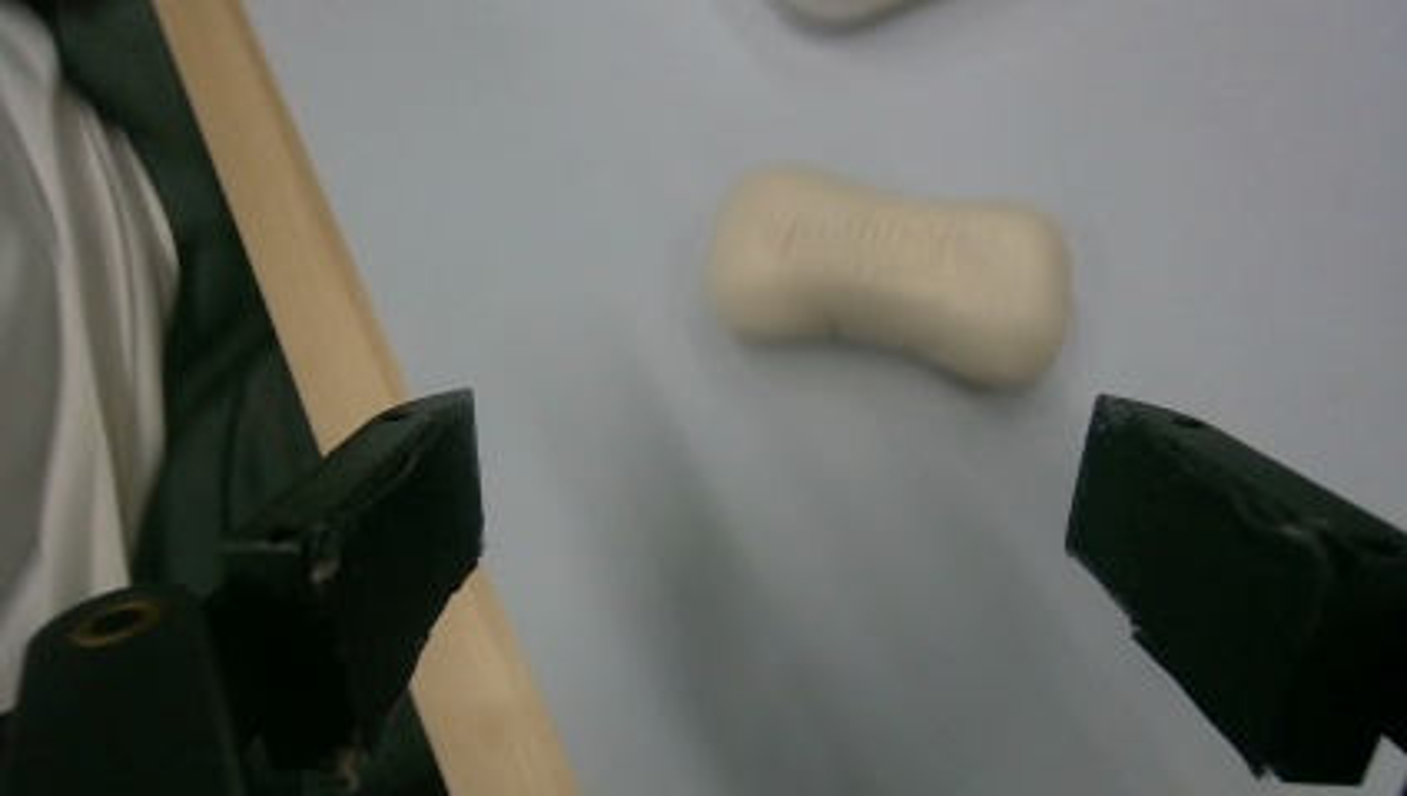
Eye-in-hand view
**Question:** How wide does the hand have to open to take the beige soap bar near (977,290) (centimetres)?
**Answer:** 3.8

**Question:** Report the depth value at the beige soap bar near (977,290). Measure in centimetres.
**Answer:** 17.3

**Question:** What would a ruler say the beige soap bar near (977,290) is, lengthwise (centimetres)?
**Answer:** 8.8

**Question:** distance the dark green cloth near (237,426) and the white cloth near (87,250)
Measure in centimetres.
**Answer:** 8.6

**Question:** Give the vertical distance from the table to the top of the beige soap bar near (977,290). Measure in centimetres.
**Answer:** 3.1

